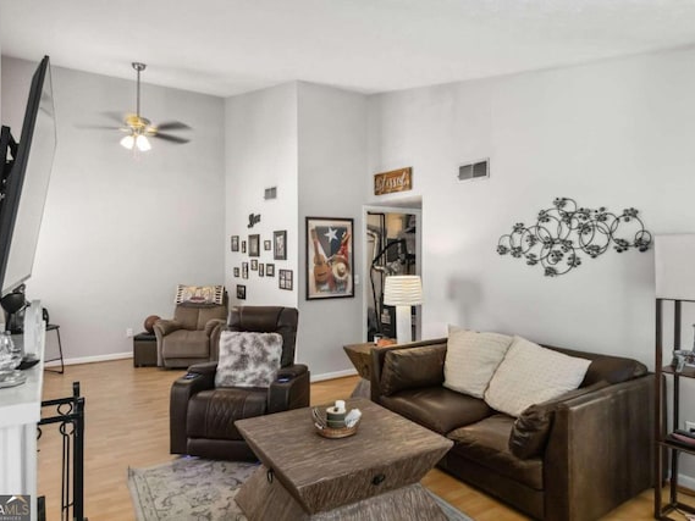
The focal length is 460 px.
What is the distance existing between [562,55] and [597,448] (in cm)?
258

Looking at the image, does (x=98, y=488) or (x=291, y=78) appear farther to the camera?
(x=291, y=78)

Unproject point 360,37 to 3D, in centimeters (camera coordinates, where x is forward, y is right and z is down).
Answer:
(351, 10, -170)

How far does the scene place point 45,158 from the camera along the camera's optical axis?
184cm

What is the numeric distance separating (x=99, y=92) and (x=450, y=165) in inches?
182

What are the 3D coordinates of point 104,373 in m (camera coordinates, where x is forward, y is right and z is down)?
(5.48, -2.90, 1.36)

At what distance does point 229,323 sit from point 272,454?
187 centimetres

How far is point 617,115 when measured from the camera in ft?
10.6

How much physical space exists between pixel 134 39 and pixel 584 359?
4682 mm

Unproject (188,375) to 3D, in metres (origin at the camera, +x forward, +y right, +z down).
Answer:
(3.39, -1.17, 0.85)

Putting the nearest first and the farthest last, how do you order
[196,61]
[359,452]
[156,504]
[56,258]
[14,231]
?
[14,231] → [359,452] → [156,504] → [196,61] → [56,258]

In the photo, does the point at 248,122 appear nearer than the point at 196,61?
No

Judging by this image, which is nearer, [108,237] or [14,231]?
[14,231]

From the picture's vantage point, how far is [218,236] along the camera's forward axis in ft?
22.6

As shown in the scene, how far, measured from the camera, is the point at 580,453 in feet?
8.00

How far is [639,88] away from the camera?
3.13 meters

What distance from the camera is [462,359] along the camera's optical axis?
3546 mm

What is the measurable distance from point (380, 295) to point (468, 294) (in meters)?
2.14

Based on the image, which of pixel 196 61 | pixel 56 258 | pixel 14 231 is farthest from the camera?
pixel 56 258

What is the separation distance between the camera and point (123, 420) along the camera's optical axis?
4009mm

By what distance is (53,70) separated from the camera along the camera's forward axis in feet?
18.6

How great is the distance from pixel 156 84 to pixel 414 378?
5274 millimetres

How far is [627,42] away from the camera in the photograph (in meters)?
2.88
